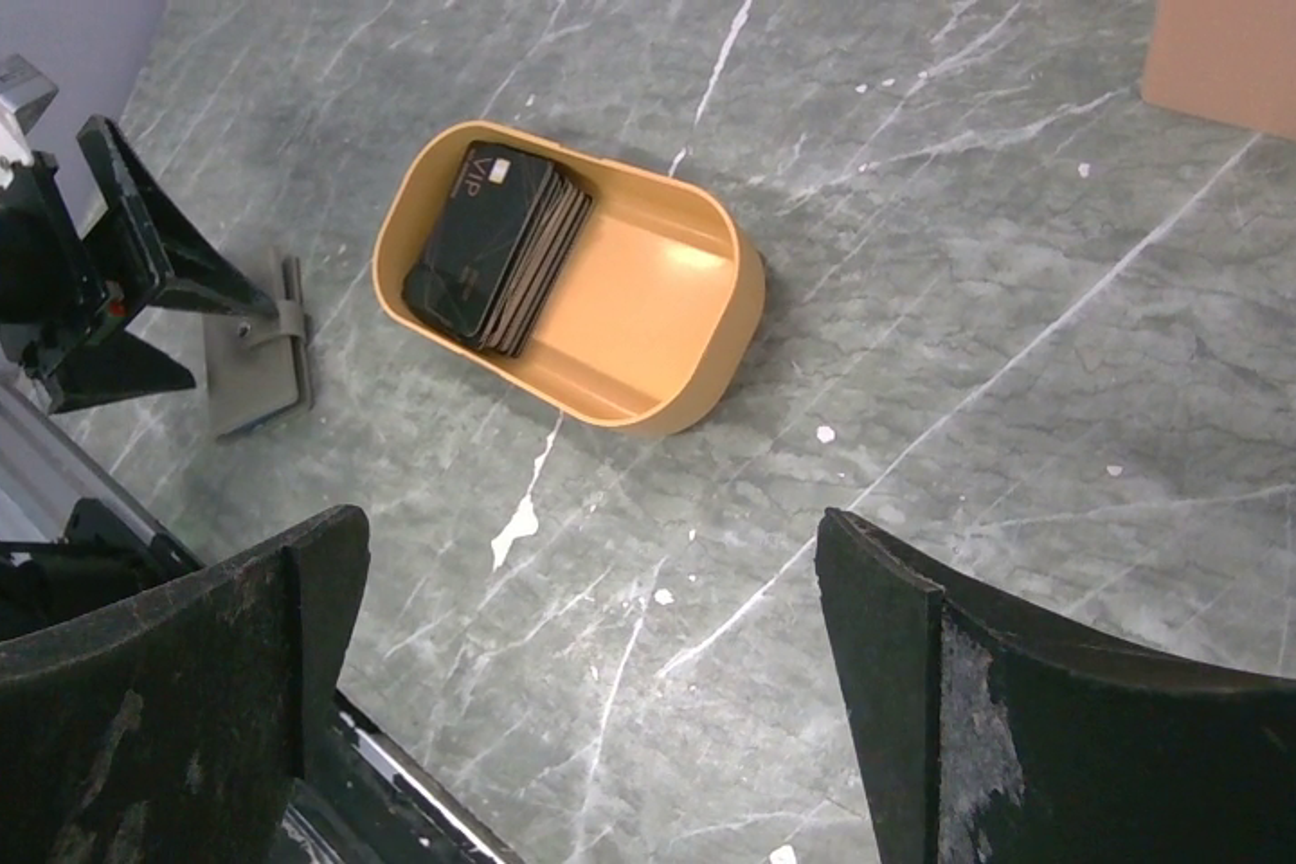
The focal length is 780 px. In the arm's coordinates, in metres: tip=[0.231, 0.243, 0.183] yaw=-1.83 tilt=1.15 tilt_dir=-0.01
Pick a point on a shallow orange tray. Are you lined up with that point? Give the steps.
Shallow orange tray: at (656, 301)
Spot straight below the gripper: (825, 562)
Gap right in the image ~ -0.068 m
Gap up in the image ~ 0.115 m
Image right, in the arm's axes = (cos(yaw), sin(yaw)) = (cos(-1.83), sin(-1.83)) = (-0.256, -0.967)
Image up, in the arm's axes = (-sin(yaw), cos(yaw)) = (0.967, -0.256)
Move = gap right * image right + gap up * image up = -0.068 * (-0.256, -0.967) + 0.115 * (0.967, -0.256) = (0.129, 0.036) m
New position = tip + move = (0.231, 0.243) + (0.129, 0.036) = (0.360, 0.279) m
Length of the move = sqrt(0.129**2 + 0.036**2) = 0.134 m
Lined up (within 0.02 m)? 0.134 >= 0.02, so no
